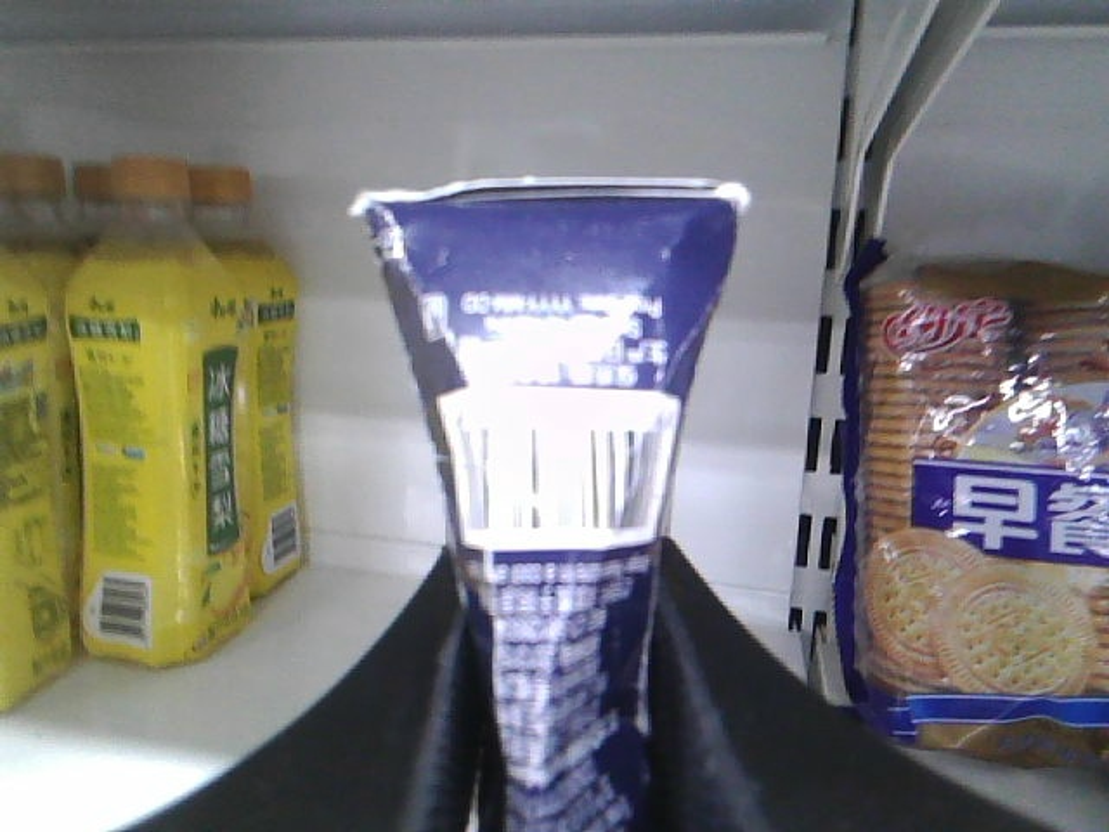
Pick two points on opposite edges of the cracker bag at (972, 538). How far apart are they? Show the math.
Actual span ≈ 18.3 cm
Edge pixels: (972, 262), (972, 753)
Span in pixels = 753 - 262 = 491 px
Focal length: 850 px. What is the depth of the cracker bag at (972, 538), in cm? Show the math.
Depth = focal length · actual span / span in pixels = 850 · 18.3 / 491 = 31.7 cm
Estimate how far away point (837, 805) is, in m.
0.059
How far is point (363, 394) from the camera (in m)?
0.458
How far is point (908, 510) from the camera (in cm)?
32.5
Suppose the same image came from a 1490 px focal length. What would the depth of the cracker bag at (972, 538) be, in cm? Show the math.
Depth = focal length · actual span / span in pixels = 1490 · 18.3 / 491 = 55.5 cm
